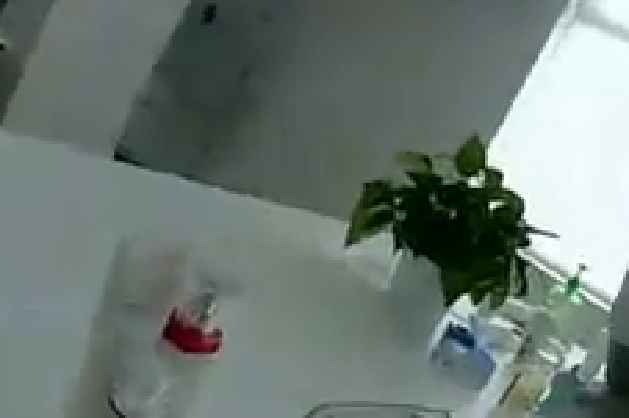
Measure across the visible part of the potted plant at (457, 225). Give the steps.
Physical size ≈ 26.6 cm
Opposite edges: (400, 265), (510, 190)
Apparent size = √((510 − 400)² + (265 − 190)²) = 133 px
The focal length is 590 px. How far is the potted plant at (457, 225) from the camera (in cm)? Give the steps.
Depth = focal length × physical size ÷ apparent size = 590 × 26.6 ÷ 133 = 118.0 cm
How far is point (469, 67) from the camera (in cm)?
272.6
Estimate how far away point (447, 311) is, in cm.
112.3
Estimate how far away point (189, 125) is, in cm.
339.4
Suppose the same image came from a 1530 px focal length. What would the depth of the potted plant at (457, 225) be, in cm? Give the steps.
Depth = focal length × physical size ÷ apparent size = 1530 × 26.6 ÷ 133 = 306.0 cm
